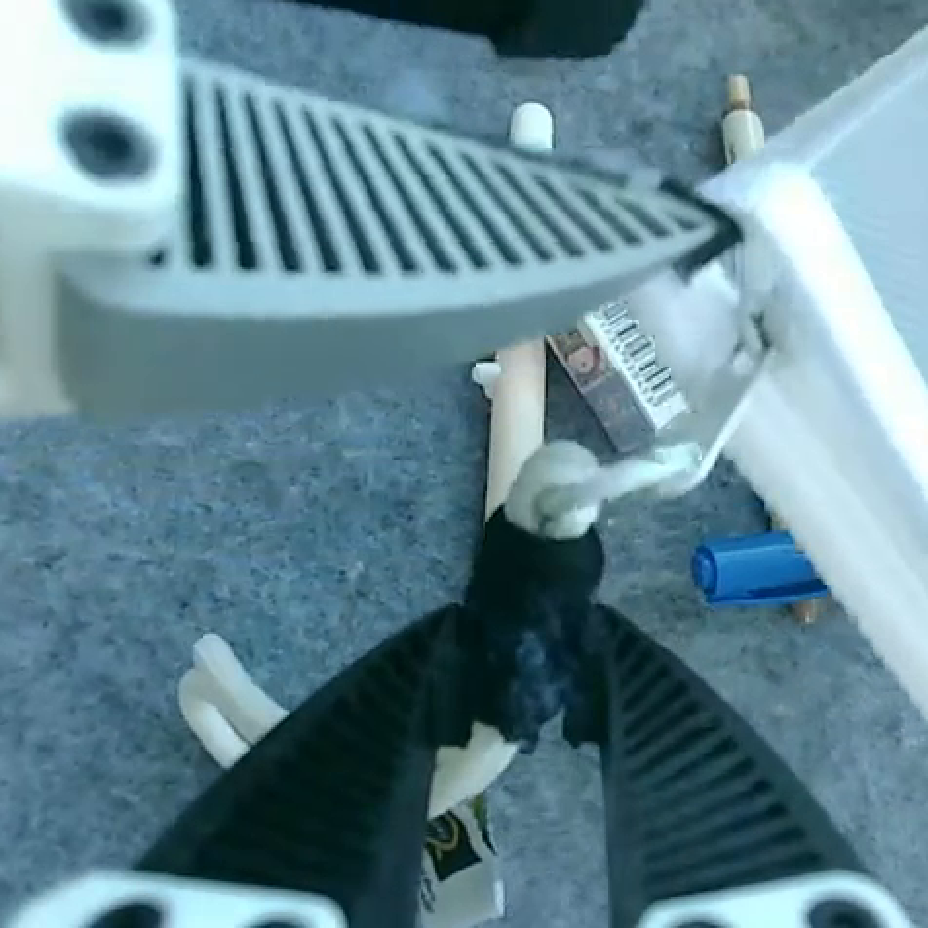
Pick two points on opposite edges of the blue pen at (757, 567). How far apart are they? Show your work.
True size: about 1.5 cm
Edges: (754, 534), (762, 604)
Size in pixels = sqrt((762 - 754)^2 + (604 - 534)^2) = 70 px
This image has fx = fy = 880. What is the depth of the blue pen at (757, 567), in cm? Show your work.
Depth = focal length * true size / size in pixels = 880 * 1.5 / 70 = 18.9 cm
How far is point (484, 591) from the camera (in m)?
0.121
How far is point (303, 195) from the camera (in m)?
0.073
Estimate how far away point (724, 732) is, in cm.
9.8
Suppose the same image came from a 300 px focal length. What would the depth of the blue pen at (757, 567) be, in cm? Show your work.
Depth = focal length * true size / size in pixels = 300 * 1.5 / 70 = 6.4 cm
